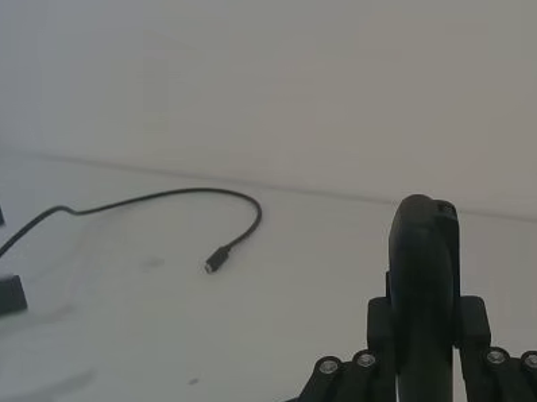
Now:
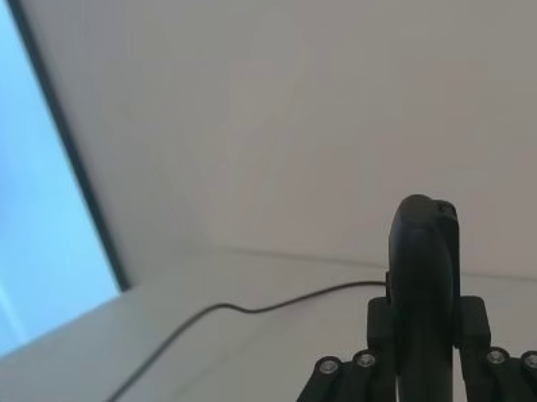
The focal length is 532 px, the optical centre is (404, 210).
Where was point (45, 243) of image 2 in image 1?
out of view
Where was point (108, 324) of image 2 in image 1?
out of view
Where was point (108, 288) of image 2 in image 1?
out of view
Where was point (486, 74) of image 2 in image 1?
out of view
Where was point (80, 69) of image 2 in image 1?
out of view
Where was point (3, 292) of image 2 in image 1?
out of view
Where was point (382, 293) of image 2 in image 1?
on the gripper
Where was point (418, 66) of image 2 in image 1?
out of view
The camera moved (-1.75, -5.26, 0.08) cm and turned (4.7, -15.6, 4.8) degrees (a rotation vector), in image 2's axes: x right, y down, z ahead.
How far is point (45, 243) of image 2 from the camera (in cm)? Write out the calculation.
Match in image 1: out of view, so can't triangulate
Estimated depth ≈ 133.5 cm
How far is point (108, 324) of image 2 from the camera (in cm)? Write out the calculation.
Match in image 1: out of view, so can't triangulate
Estimated depth ≈ 67.8 cm
